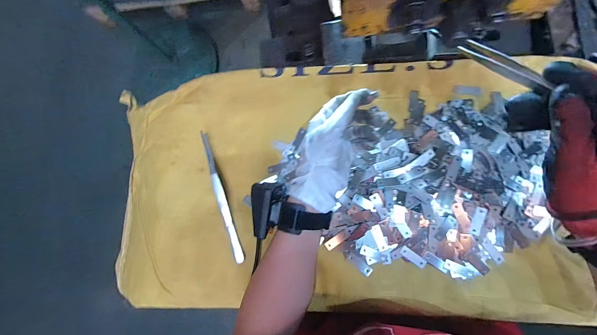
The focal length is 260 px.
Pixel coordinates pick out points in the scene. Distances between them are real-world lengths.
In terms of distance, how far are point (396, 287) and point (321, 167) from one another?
0.191m

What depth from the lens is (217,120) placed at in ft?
1.275

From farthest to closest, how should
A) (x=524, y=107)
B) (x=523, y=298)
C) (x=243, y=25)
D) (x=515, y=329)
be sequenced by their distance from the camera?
(x=243, y=25) > (x=515, y=329) > (x=523, y=298) > (x=524, y=107)

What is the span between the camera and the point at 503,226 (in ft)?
1.104

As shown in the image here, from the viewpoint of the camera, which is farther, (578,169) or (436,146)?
(436,146)

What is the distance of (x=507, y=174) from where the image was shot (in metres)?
0.336

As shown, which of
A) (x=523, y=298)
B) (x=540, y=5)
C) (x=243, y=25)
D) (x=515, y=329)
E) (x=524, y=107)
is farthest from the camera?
(x=243, y=25)

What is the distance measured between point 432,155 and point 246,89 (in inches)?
10.98

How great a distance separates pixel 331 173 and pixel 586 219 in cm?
23.6

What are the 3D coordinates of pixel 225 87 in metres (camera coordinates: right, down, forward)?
(-0.109, -0.120, 0.392)

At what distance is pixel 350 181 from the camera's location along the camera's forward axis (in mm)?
352

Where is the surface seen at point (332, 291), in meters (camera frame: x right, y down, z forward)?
(0.045, 0.165, 0.346)

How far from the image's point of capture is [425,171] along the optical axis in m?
0.347

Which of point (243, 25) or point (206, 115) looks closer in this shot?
point (206, 115)

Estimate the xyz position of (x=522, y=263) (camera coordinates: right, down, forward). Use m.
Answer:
(0.281, 0.121, 0.329)

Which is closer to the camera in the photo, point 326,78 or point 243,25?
point 326,78

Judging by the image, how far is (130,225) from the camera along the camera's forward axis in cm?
40.0

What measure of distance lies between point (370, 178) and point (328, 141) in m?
0.099

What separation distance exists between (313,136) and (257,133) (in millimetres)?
123

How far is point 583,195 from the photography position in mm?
224

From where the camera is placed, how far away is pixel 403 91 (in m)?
0.374

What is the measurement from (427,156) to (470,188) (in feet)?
0.217

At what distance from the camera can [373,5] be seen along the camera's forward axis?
20.2cm
